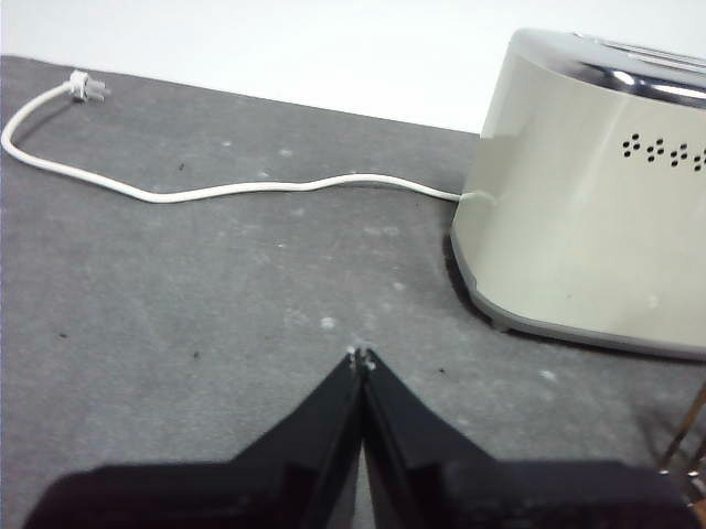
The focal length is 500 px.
* **the toaster at column 579, row 226 offset from gripper (L/R):** right 5.0 inches
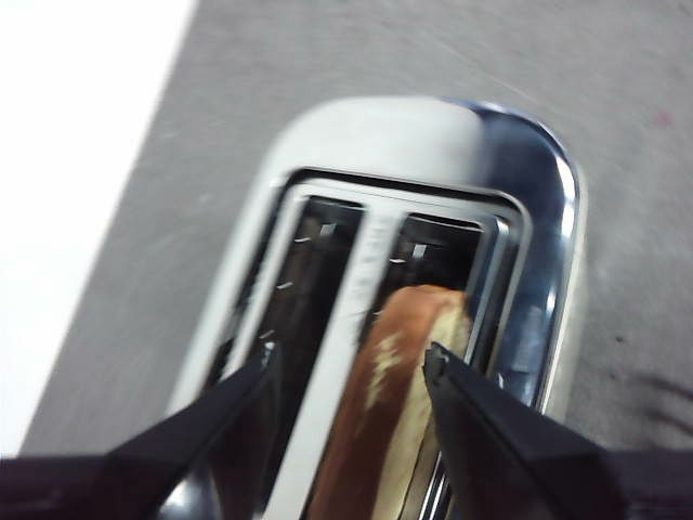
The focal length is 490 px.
* **the bread at column 381, row 423 offset from gripper (L/R):** right 0.4 inches
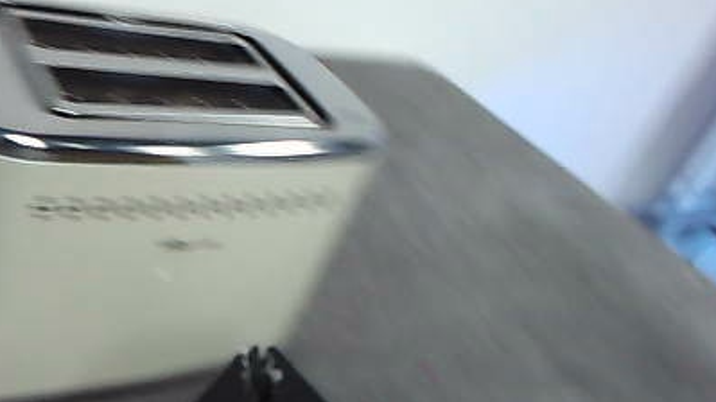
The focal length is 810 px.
* **the toaster at column 121, row 192 offset from gripper (L/R):** left 2.4 inches
